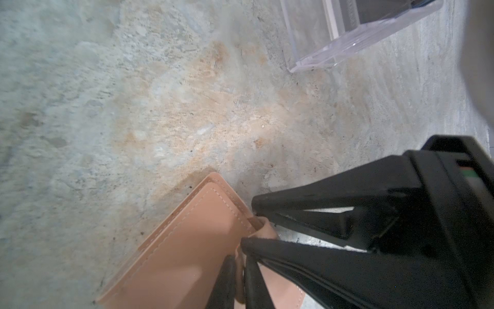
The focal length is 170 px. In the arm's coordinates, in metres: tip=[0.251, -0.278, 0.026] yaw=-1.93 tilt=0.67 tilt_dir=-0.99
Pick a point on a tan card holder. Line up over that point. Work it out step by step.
Tan card holder: at (187, 254)
Where the gripper would land: (227, 251)
Gap right in the image ≈ -0.024 m
Gap up in the image ≈ 0.002 m
Image right, in the arm's axes = (cos(yaw), sin(yaw)) = (cos(-1.93), sin(-1.93)) = (-0.352, -0.936)
Image up, in the arm's axes = (-sin(yaw), cos(yaw)) = (0.936, -0.352)
Move = gap right × image right + gap up × image up = -0.024 × (-0.352, -0.936) + 0.002 × (0.936, -0.352) = (0.010, 0.022) m
Target = tip + move = (0.251, -0.278) + (0.010, 0.022) = (0.261, -0.256) m
Distance to move = √(0.010² + 0.022²) = 0.024 m
Lined up before moving (within 0.02 m)? 0.024 ≥ 0.02, so no
